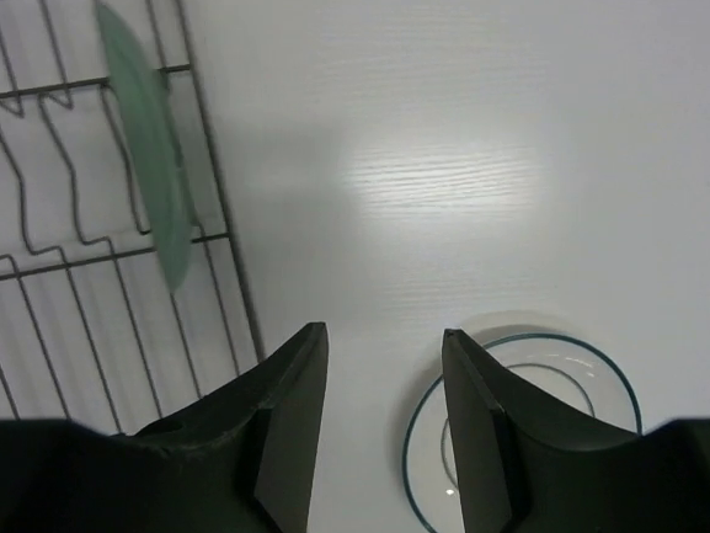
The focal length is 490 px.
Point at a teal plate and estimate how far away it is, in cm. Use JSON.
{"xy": [144, 112], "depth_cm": 31.0}
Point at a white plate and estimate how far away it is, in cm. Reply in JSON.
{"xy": [560, 364], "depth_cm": 39.3}
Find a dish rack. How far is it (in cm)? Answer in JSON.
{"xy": [92, 346], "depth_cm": 34.0}
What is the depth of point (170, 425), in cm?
7.4
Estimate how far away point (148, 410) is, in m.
0.356
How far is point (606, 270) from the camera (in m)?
0.389
